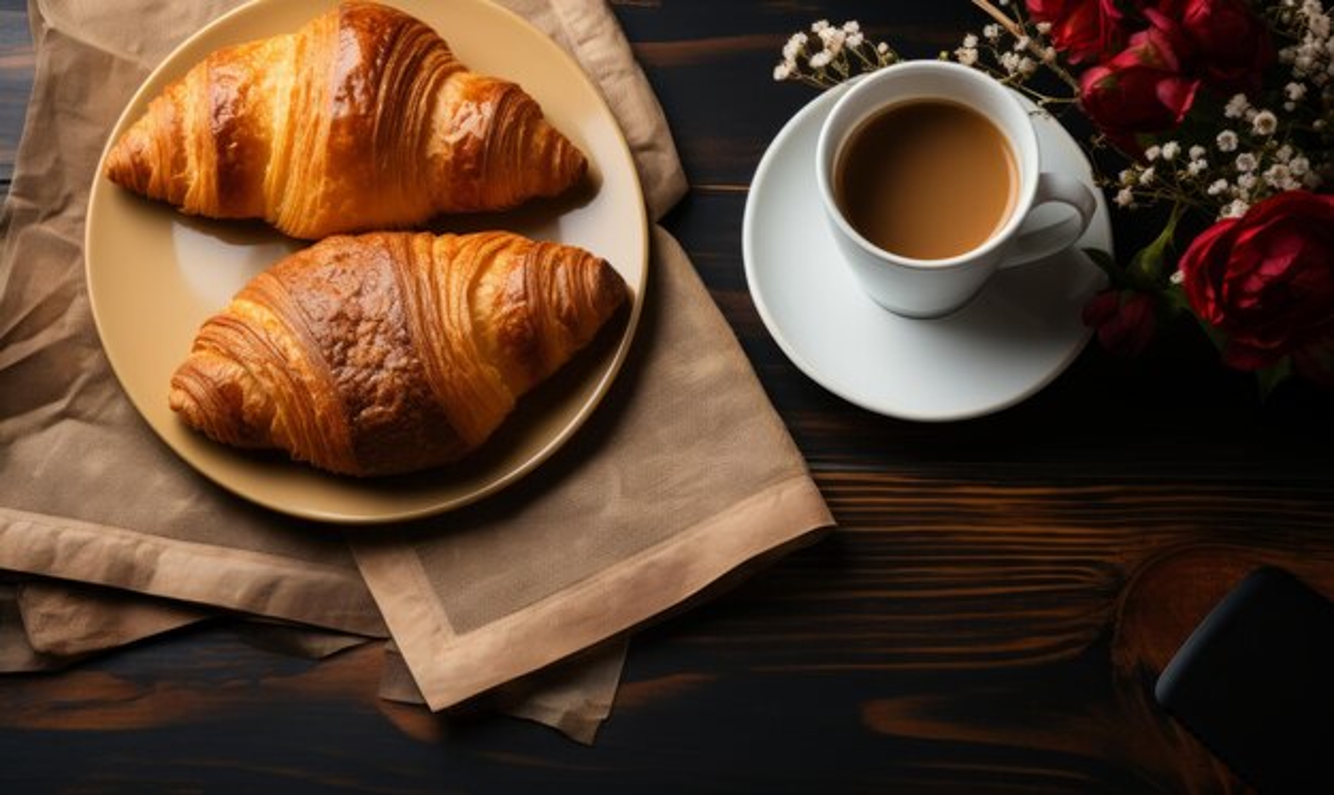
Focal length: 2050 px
From end to end, how long is the flaky croissant crust near 391,348 (mm)? Return JSON. Answer: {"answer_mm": 180}
What's the cup handle's width (mm)? Return JSON. Answer: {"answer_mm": 21}
Can you estimate how wide the white saucer actually is (mm)? Return JSON. Answer: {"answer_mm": 137}
Planning a pinch grasp on the white coffee cup: how wide is it (mm)? Return JSON. Answer: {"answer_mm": 85}
